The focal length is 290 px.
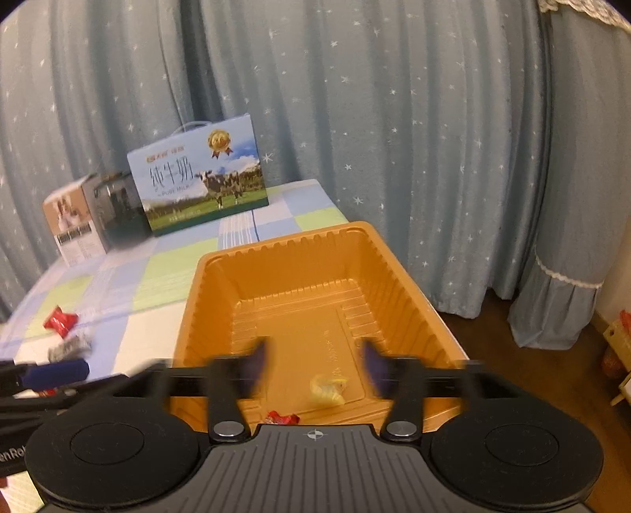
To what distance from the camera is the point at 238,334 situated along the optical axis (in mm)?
323

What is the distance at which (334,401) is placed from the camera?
0.779 feet

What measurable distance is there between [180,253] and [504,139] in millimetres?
1013

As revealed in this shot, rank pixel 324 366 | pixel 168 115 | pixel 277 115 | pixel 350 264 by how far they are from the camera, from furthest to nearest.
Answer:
pixel 277 115, pixel 168 115, pixel 350 264, pixel 324 366

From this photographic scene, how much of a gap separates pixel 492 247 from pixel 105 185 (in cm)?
125.3

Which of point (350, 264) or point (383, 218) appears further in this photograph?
point (383, 218)

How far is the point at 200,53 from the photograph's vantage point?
59.5cm

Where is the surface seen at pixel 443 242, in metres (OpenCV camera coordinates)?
(0.515, -0.122, 1.103)

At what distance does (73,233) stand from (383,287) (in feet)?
2.265

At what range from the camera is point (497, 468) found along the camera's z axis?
39 millimetres

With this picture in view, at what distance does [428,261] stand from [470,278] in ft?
0.661

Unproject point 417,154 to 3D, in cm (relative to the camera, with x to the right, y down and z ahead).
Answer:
(35.1, -40.5, 90.7)

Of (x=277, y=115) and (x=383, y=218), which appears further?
(x=383, y=218)

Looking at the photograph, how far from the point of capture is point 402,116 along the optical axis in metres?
0.813

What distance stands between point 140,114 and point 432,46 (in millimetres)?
878

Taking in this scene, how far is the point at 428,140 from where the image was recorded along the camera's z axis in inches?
34.47

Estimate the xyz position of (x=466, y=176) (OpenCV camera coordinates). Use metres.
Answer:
(0.536, -0.341, 0.909)

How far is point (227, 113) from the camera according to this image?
64.3cm

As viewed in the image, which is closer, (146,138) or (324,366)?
(324,366)

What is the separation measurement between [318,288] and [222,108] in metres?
0.565

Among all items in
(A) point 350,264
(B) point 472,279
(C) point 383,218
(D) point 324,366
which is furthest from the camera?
(B) point 472,279

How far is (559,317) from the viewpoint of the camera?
90.8cm

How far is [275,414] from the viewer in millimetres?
230
